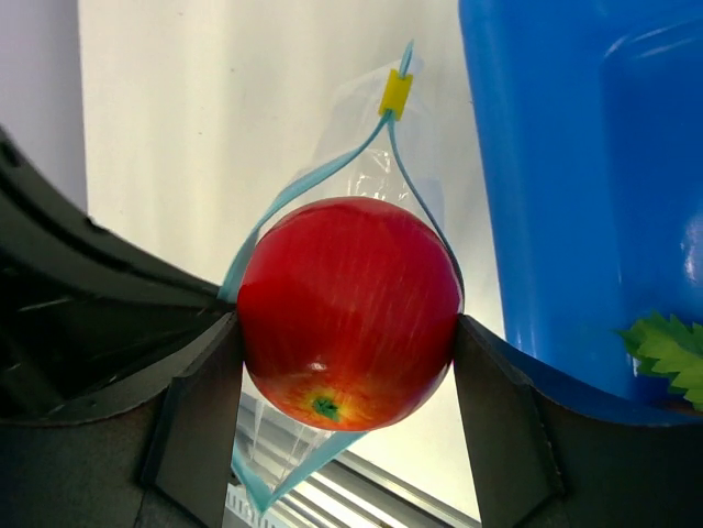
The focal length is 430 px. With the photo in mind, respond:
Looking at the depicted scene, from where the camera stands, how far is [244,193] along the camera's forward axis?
0.441 metres

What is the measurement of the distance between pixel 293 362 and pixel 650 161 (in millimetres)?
236

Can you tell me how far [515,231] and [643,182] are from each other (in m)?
0.128

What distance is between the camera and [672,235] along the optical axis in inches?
9.47

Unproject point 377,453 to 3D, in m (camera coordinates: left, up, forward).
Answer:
(-0.020, -0.170, 0.394)

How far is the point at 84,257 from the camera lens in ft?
0.425

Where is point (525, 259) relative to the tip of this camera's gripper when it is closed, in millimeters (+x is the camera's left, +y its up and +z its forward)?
(-71, 23, 25)

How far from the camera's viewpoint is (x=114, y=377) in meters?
0.149

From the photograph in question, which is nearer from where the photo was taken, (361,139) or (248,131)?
(361,139)

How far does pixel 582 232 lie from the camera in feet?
0.753

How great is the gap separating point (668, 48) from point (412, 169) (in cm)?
16.6

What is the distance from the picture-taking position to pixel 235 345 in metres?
0.130

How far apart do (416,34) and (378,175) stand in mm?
106

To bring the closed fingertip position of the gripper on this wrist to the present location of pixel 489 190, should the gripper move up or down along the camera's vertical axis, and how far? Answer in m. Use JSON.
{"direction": "up", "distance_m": 0.051}

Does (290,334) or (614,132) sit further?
(614,132)

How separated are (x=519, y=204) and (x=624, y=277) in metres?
0.131

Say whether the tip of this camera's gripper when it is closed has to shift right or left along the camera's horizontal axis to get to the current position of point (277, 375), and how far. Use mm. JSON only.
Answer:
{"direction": "left", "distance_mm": 22}

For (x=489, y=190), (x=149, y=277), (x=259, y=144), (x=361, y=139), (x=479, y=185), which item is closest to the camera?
(x=149, y=277)

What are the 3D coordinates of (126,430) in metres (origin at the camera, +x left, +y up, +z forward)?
(0.037, -0.026, 0.069)

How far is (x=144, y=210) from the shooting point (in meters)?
0.551

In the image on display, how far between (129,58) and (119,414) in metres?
0.587

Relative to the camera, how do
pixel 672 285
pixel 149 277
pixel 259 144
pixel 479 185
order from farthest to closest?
pixel 259 144, pixel 479 185, pixel 672 285, pixel 149 277

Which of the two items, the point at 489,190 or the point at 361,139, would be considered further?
the point at 361,139

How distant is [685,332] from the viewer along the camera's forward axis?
0.739 ft

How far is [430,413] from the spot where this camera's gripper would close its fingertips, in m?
0.237

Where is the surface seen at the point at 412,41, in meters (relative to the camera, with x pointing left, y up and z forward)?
(-0.041, 0.165, 0.311)

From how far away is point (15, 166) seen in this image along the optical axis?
12.1cm
